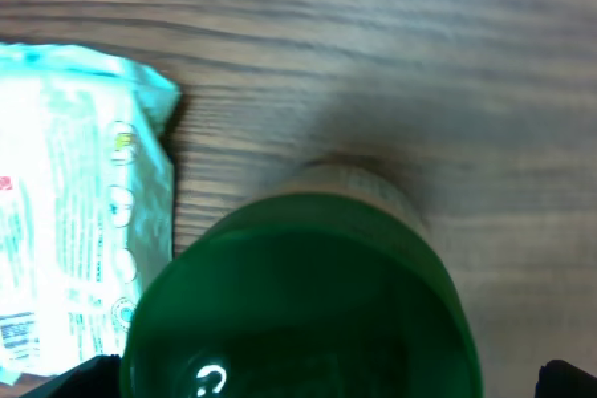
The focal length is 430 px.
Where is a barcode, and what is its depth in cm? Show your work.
Position in the image: (20, 337)
Endpoints: (1, 339), (37, 333)
Size in pixels = √((37 - 1)² + (339 - 333)²) = 36 px
Actual size ≈ 1.3 cm
Distance = focal length × actual size / size in pixels = 430 × 1.3 / 36 = 15.5 cm
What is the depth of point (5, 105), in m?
0.126
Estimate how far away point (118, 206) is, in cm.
12.9
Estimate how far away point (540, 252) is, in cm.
15.2
